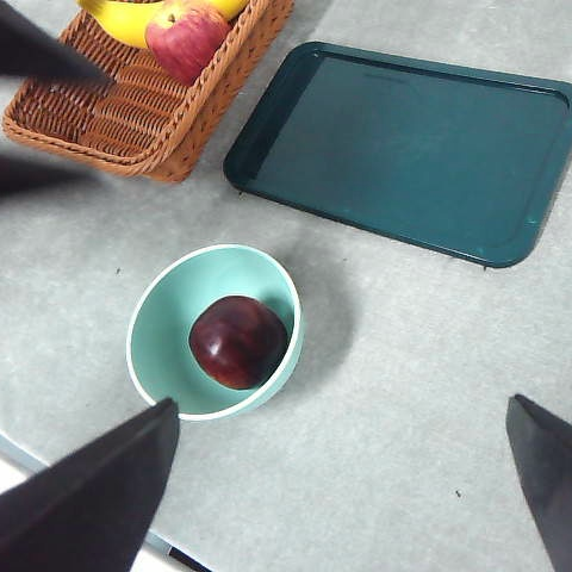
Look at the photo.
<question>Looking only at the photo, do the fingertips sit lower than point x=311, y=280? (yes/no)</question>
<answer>yes</answer>
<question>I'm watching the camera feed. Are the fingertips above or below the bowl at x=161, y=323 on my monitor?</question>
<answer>below</answer>
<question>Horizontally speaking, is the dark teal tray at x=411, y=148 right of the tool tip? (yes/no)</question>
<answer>yes</answer>
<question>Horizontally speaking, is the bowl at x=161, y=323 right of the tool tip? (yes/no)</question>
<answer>no</answer>
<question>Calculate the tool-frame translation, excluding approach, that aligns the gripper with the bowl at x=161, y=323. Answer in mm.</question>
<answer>128 to the left, 91 down</answer>
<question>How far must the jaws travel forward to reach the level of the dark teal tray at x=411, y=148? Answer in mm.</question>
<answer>337</answer>
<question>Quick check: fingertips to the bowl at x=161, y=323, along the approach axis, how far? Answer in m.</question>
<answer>0.239</answer>
